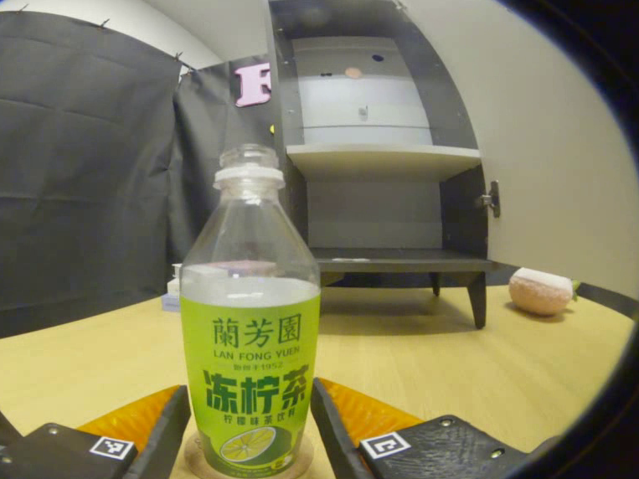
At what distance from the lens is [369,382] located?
27.6cm

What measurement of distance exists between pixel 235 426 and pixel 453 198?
0.660m

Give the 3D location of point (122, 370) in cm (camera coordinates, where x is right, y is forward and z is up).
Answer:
(-23.0, 22.7, -19.0)

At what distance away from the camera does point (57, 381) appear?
149 millimetres

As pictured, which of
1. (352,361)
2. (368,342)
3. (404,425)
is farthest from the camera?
(368,342)

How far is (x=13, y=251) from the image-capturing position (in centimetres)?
40.1

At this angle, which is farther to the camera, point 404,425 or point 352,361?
point 352,361

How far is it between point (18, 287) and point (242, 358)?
3.065 feet

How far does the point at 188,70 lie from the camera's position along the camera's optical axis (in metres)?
1.258

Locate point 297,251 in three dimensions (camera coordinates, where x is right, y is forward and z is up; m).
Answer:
(-0.009, 0.109, -0.006)

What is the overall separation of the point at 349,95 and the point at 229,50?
2492mm

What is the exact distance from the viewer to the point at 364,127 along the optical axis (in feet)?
2.340

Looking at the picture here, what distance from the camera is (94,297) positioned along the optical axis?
68.7 cm

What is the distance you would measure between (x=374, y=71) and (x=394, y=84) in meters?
0.081

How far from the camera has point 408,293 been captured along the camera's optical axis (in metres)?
0.736

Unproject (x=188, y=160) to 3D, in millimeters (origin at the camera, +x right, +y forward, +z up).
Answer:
(-560, 1043, 413)

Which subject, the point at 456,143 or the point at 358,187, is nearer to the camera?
the point at 456,143

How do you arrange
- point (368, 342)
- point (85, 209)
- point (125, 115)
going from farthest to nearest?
point (125, 115)
point (85, 209)
point (368, 342)

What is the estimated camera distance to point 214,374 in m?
0.089

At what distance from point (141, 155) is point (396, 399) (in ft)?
4.077

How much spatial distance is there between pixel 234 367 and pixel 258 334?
0.019 metres

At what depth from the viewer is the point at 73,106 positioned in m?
0.566

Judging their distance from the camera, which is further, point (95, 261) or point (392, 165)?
point (95, 261)
